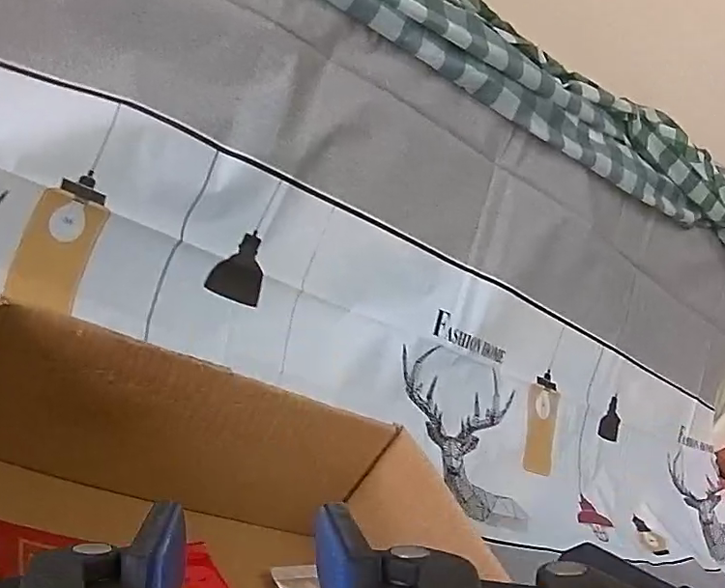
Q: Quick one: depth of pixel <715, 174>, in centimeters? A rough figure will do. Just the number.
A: 105
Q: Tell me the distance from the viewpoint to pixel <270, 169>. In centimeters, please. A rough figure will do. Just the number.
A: 62
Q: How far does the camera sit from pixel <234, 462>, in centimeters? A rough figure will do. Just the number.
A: 41
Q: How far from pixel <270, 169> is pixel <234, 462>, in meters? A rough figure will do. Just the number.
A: 0.30
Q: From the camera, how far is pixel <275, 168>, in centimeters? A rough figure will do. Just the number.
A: 62
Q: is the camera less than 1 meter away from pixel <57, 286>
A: yep
